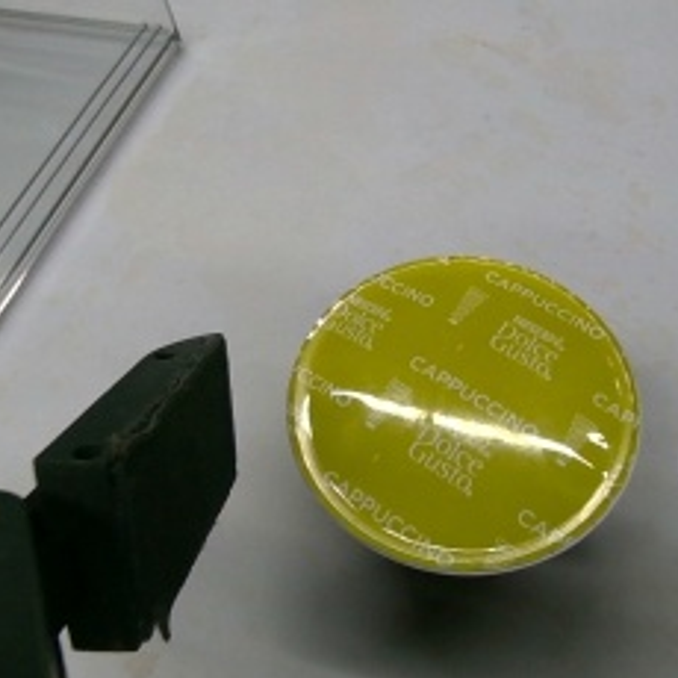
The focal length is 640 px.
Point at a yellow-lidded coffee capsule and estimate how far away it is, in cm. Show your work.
Position in the image: (464, 414)
Edges: (290, 415), (638, 415)
Apparent span = 638 - 290 = 348 px
True span ≈ 5.3 cm
Depth = focal length × true span / apparent span = 640 × 5.3 / 348 = 9.7 cm
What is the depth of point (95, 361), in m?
0.147
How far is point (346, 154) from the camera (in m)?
0.178
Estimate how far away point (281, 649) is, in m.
0.116
